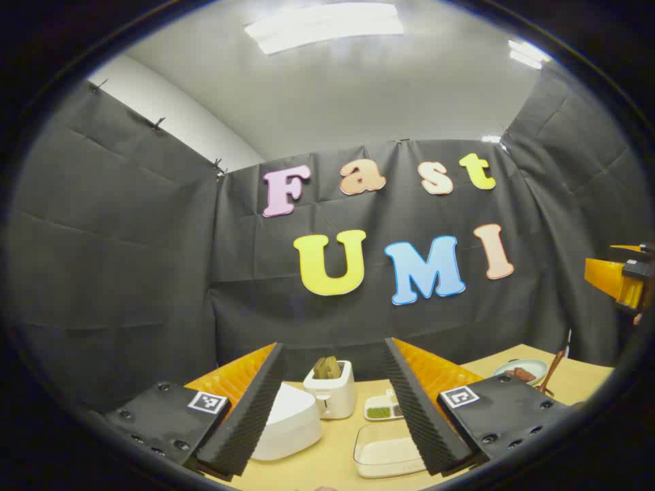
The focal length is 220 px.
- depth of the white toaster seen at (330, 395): 47 cm
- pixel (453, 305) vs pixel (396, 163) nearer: Pixel (453, 305)
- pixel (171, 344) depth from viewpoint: 73 cm
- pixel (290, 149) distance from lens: 301 cm
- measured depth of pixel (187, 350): 80 cm
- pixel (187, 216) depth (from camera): 105 cm
